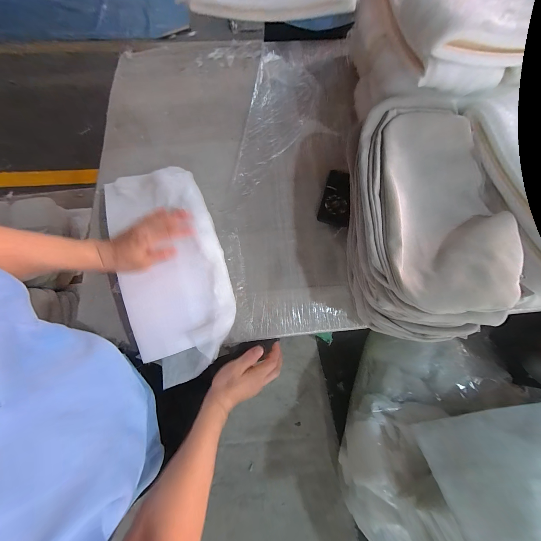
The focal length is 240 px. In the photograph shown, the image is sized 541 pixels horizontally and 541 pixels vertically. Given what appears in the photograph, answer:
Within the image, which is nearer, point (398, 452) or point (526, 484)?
point (526, 484)

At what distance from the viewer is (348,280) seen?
54.6 centimetres

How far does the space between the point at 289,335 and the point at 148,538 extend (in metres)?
0.372

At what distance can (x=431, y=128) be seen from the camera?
519 millimetres

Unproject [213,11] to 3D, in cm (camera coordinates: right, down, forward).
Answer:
(-16.1, -73.5, 66.7)

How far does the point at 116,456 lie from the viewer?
24.3 cm

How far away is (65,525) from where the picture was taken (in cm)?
16.3

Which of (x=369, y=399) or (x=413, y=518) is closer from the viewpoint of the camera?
(x=413, y=518)

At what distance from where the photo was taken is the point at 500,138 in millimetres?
500

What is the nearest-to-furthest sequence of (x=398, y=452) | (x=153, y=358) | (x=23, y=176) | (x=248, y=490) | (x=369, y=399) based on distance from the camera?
(x=153, y=358) < (x=398, y=452) < (x=369, y=399) < (x=248, y=490) < (x=23, y=176)

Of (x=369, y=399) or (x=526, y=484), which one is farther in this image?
(x=369, y=399)

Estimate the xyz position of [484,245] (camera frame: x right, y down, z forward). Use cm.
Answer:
(38.4, -4.6, 42.3)

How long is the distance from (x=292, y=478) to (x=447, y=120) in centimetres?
142.4

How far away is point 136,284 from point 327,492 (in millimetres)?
1241

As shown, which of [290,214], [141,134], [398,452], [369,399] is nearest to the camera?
[290,214]

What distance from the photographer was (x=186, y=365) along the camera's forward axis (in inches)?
19.46

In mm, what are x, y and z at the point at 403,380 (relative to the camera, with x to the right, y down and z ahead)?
(479, 398, 849)

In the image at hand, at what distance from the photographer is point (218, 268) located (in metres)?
0.511

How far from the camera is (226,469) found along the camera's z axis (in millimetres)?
1056

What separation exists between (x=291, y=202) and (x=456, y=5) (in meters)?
0.463

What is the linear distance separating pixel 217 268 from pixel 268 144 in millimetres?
415

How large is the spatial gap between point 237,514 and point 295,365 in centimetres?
65.7

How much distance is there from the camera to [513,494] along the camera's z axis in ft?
1.866
